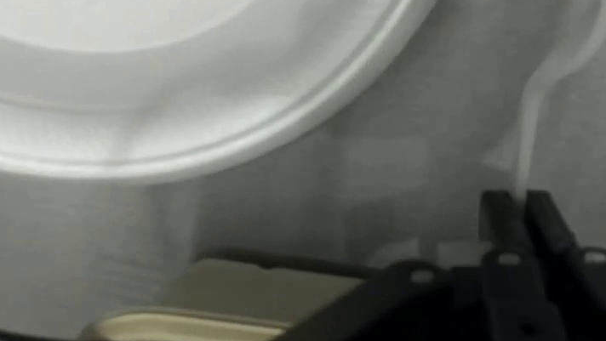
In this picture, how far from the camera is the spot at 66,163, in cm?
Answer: Roughly 20.0 cm from the viewpoint.
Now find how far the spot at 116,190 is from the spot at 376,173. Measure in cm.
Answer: Roughly 9.4 cm in a straight line.
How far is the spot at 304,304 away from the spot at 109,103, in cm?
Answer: Straight line: 8.6 cm.
